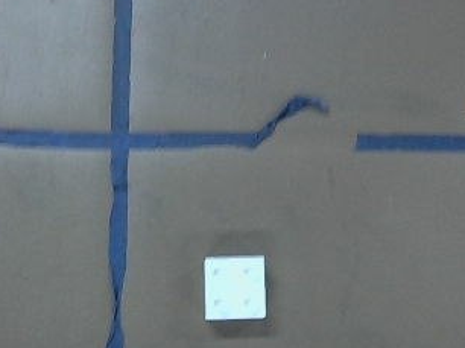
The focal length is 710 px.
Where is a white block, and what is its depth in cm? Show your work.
Position in the image: (233, 278)
Edges: (234, 258), (236, 320)
Size in pixels = √((236 - 234)² + (320 - 258)²) = 62 px
Real size ≈ 3.2 cm
Distance = focal length × real size / size in pixels = 710 × 3.2 / 62 = 36.6 cm
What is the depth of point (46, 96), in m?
0.401
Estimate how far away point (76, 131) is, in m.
0.399
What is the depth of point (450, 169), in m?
0.405
